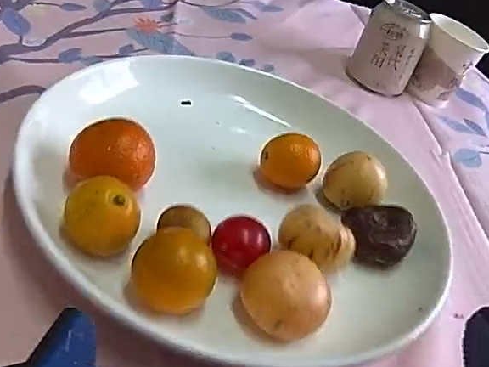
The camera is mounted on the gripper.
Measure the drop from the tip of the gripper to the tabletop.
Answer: 10.2 centimeters
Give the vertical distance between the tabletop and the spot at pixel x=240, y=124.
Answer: 0.0 centimeters
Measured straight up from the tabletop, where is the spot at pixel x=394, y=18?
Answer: 7.3 centimeters
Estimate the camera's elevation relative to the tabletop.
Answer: 20.4 centimeters
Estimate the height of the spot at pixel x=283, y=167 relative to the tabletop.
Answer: 2.3 centimeters
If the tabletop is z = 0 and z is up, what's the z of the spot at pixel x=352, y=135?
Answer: 2.3 centimeters
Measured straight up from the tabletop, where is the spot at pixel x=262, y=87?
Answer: 2.2 centimeters
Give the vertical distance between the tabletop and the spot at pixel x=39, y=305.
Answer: 0.0 centimeters
